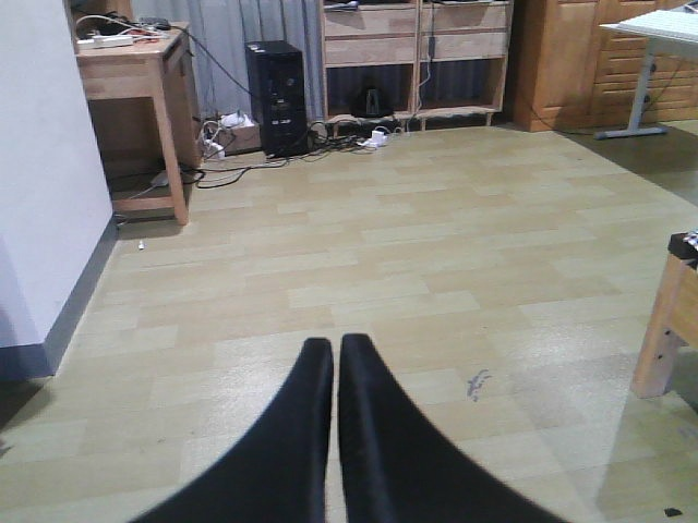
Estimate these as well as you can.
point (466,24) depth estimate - 3.29 m.
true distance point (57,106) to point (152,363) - 0.88 m.
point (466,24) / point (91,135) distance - 2.30 m.
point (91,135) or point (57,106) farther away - Point (91,135).
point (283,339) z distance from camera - 1.61 m.
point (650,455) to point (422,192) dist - 1.62 m.
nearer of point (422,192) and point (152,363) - Point (152,363).
